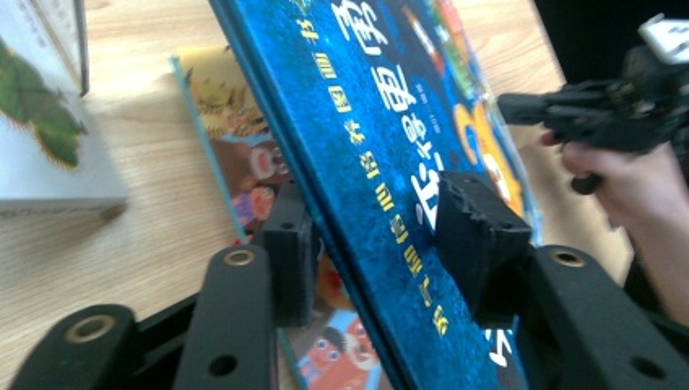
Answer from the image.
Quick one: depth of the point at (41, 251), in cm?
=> 14.8 cm
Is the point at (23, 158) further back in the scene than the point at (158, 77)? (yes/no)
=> no
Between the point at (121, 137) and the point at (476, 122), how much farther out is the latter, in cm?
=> 7.3 cm
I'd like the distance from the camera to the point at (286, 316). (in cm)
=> 8.2 cm
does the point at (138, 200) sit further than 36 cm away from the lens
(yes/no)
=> no
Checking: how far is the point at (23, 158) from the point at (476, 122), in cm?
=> 23.9 cm
